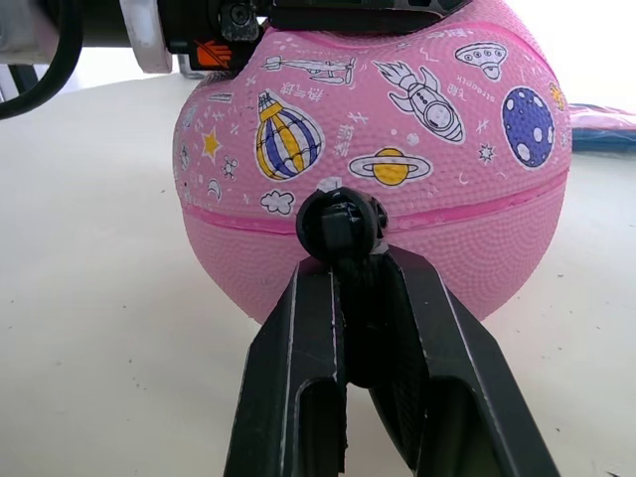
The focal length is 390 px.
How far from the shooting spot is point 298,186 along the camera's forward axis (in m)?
0.103

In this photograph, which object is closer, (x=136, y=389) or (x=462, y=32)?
(x=462, y=32)

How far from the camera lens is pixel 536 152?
11.3cm

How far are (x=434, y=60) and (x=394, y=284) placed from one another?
0.069 meters

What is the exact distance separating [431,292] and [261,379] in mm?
33

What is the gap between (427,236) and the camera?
0.334 ft

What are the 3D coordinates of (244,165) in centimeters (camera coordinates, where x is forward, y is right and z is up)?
(11.0, -2.0, 1.9)

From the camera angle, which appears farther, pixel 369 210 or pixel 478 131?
pixel 478 131

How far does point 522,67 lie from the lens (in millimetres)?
114

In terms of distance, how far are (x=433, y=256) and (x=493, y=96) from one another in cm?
4.8

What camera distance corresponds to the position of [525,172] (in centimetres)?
11.1

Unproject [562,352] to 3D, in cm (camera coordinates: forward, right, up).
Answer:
(21.0, 13.6, -6.5)

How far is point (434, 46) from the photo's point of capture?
11.0 centimetres

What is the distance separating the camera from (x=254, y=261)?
117 mm

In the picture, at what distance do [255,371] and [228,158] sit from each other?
0.229 ft

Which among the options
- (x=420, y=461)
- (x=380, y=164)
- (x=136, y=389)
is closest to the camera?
(x=420, y=461)

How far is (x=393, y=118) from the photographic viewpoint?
100 mm
